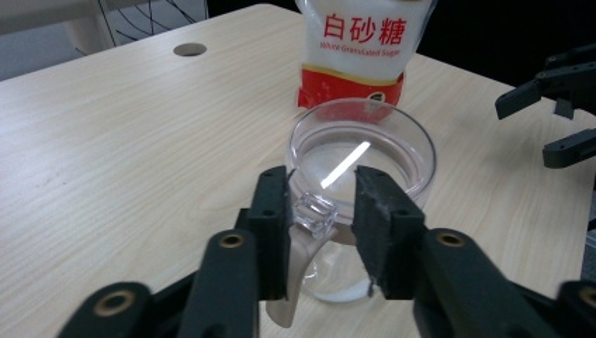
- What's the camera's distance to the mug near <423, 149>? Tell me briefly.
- Around 17cm.
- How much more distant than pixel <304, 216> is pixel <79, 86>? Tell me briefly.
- 25cm farther.
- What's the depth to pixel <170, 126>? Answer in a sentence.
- I'd estimate 33cm.
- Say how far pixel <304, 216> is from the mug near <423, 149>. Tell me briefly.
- Around 9cm, point to point.
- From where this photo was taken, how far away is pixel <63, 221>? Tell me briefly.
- Around 24cm.
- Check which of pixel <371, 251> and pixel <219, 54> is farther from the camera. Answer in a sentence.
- The more distant is pixel <219, 54>.
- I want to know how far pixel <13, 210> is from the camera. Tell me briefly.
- Estimated at 25cm.
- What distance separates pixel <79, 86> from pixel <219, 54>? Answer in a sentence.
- The distance is about 19cm.
